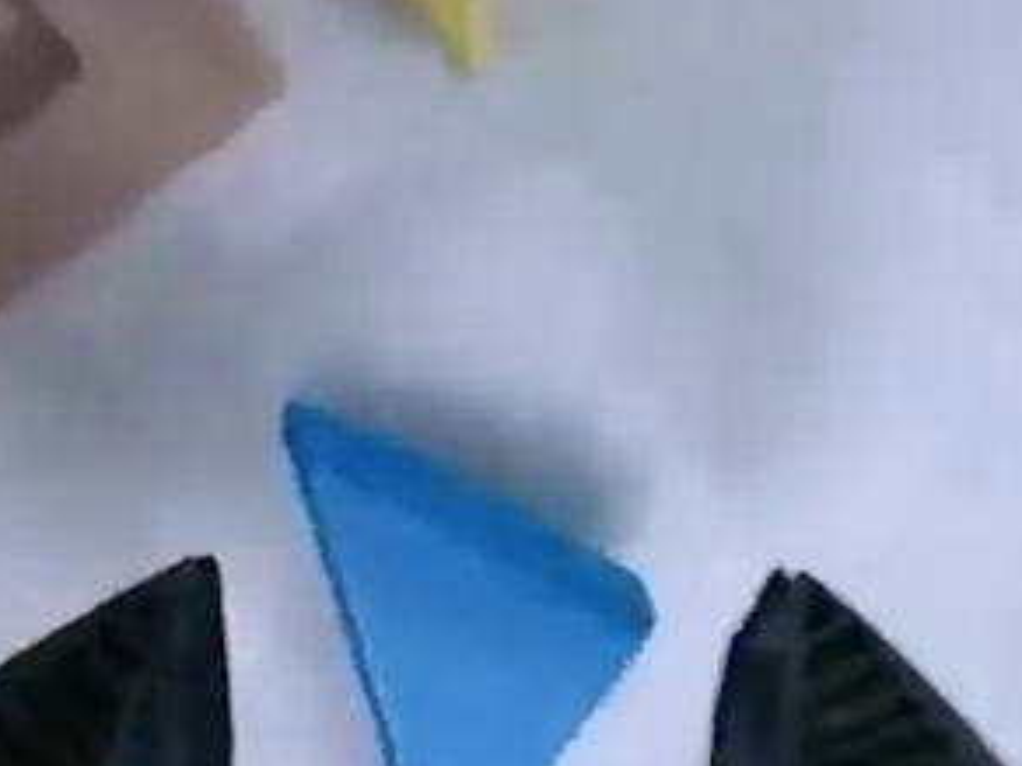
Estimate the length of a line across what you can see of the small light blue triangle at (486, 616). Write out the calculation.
Actual size ≈ 2.4 cm
Edges: (351, 659), (631, 571)
Apparent size = sqrt((631 - 351)^2 + (659 - 571)^2) = 294 px
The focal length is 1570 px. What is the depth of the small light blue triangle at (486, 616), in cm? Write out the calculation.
Depth = focal length * actual size / apparent size = 1570 * 2.4 / 294 = 12.8 cm
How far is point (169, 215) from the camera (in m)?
0.122
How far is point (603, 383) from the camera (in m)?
0.129
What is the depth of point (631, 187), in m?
0.122
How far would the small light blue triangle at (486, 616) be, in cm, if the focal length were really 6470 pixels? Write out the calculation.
Depth = focal length * actual size / apparent size = 6470 * 2.4 / 294 = 52.8 cm
